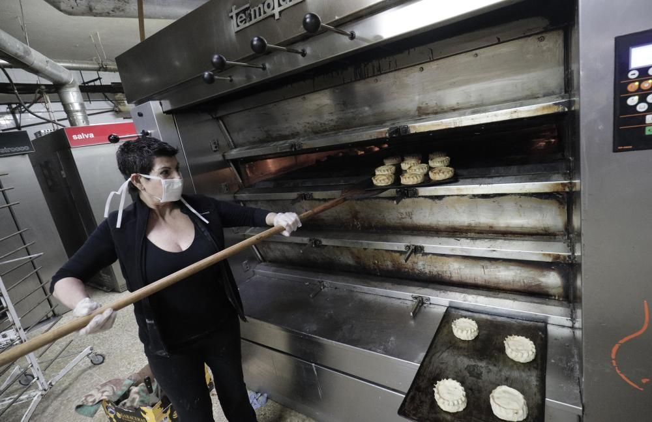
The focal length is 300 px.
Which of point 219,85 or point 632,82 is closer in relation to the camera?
point 632,82

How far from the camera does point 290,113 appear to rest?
221 centimetres

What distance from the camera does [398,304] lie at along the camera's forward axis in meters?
2.06

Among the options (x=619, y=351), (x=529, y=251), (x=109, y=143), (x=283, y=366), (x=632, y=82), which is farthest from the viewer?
(x=109, y=143)

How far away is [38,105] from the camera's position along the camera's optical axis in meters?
6.13

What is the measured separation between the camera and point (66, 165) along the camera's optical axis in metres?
4.90

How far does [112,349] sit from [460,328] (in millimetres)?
4035

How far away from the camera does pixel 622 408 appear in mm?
1104

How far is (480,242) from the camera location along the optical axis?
5.63 ft

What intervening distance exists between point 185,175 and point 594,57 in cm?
227

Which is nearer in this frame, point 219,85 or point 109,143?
point 219,85

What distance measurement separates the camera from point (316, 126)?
7.07ft

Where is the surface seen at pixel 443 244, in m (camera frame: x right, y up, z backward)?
(0.68, -0.20, -1.76)

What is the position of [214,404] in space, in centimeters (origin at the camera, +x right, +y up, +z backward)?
(-95, -164, -258)

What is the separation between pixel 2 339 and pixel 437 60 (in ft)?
16.5

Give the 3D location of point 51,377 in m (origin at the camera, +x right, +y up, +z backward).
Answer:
(-3.05, -1.85, -3.38)

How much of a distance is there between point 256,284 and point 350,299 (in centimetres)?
93

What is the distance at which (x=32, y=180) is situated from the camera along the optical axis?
4566 mm

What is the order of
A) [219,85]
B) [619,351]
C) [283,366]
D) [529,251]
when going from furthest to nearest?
[283,366], [219,85], [529,251], [619,351]

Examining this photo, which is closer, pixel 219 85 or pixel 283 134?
pixel 219 85

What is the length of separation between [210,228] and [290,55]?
1030 mm

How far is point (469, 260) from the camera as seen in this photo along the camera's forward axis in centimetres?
186

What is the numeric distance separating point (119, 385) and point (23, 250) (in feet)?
11.4
